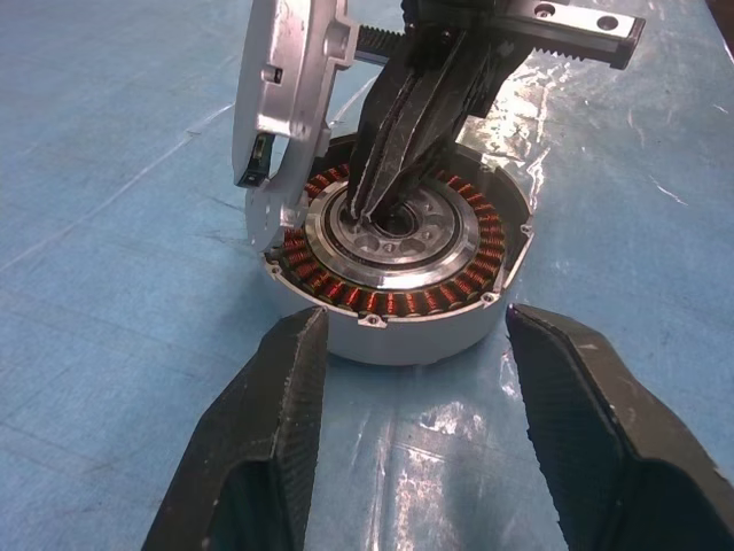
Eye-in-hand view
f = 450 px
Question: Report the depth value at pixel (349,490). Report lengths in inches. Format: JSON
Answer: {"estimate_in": 4.7}

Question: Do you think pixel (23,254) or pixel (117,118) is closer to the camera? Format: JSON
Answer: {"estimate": "pixel (23,254)"}

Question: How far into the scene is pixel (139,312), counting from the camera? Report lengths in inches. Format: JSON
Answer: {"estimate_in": 6.2}

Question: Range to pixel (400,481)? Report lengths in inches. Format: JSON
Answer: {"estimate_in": 4.8}

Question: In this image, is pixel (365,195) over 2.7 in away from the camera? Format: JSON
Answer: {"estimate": true}

